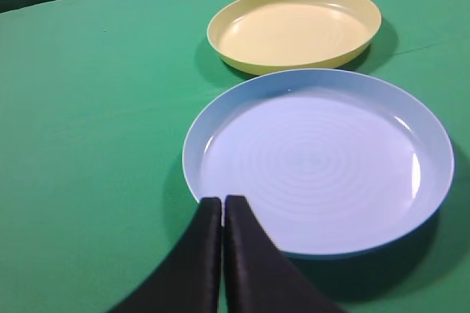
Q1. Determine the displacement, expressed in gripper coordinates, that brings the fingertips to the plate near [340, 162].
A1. Right: 9.4 cm / down: 6.8 cm / forward: 17.7 cm.

